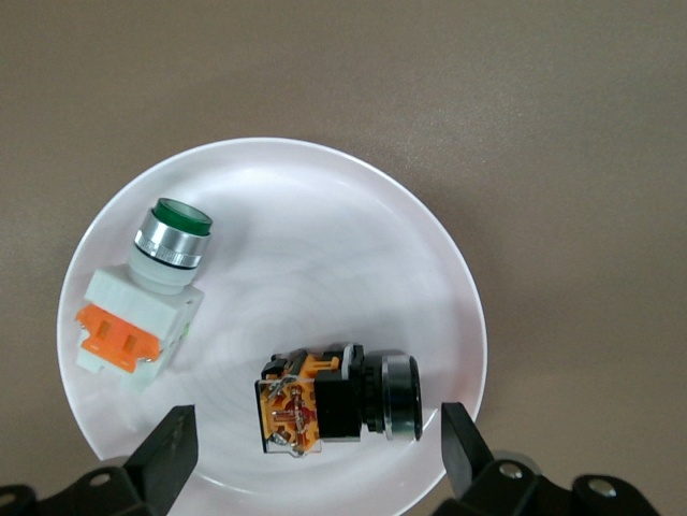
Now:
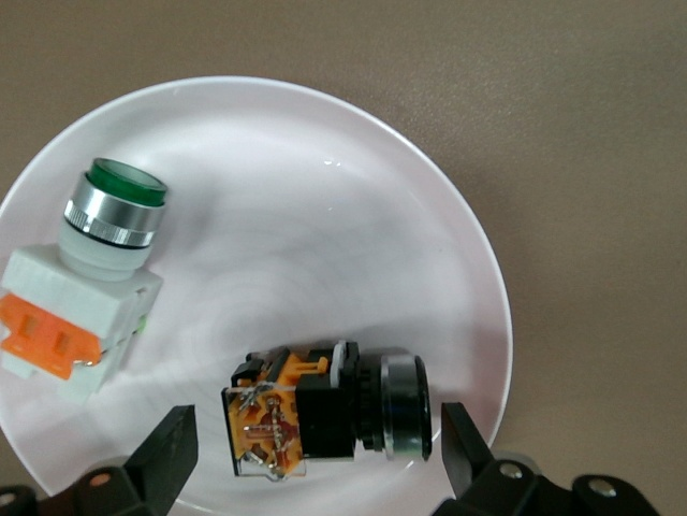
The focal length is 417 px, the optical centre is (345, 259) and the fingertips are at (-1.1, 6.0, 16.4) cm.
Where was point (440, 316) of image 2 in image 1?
[428, 319]
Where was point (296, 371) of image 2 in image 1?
[314, 368]
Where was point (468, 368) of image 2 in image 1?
[452, 360]
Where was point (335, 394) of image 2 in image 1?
[345, 385]
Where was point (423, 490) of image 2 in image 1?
[418, 468]
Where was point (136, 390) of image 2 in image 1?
[178, 384]
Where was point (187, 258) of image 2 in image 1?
[224, 276]
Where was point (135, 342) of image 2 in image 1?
[181, 345]
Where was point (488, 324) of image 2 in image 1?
[466, 322]
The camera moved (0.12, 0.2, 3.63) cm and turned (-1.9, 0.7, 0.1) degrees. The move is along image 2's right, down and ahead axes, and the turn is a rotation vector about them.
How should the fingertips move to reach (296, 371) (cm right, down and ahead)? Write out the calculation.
Same point in image 1: (314, 368)
Lens distortion: small
Without the rotation = (314, 368) rotated by (1.9, -0.7, -0.1) degrees = (309, 354)
Parallax in y = 354 - 371 = -17 px
Pixels from centre = 354 - 259 = 95 px
Depth = (focal length · move down - pixels from centre · move ahead) / parallax = (417 · 0.2 - 95 · 3.63) / (-17) = (83.4 - 344.85) / (-17) = -261.45 / (-17) = 15.4 cm
Right of the camera = (x - centre x) · depth / focal length = (296 - 345) · 15.4 / 417 = -1.8 cm
Down from the camera = (y - centre y) · depth / focal length = (371 - 259) · 15.4 / 417 = 4.1 cm
From the fingertips = (right, down, depth) - fingertips = (-1.8, 4.1, 15.4) - (-1.1, 6.0, 16.4) = (-0.7, -1.9, -1.0) cm
Between the fingers? no
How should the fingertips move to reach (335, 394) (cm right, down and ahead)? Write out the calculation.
Same point in image 1: (345, 385)
Lens distortion: small
Without the rotation = (345, 385) rotated by (1.9, -0.7, -0.1) degrees = (340, 370)
Parallax in y = 370 - 394 = -24 px
Pixels from centre = 370 - 259 = 111 px
Depth = (focal length · move down - pixels from centre · move ahead) / parallax = (417 · 0.2 - 111 · 3.63) / (-24) = (83.4 - 402.93) / (-24) = -319.53 / (-24) = 13.3 cm
Right of the camera = (x - centre x) · depth / focal length = (335 - 345) · 13.3 / 417 = -0.3 cm
Down from the camera = (y - centre y) · depth / focal length = (394 - 259) · 13.3 / 417 = 4.3 cm
From the fingertips = (right, down, depth) - fingertips = (-0.3, 4.3, 13.3) - (-1.1, 6.0, 16.4) = (0.8, -1.7, -3.1) cm
Between the fingers? no
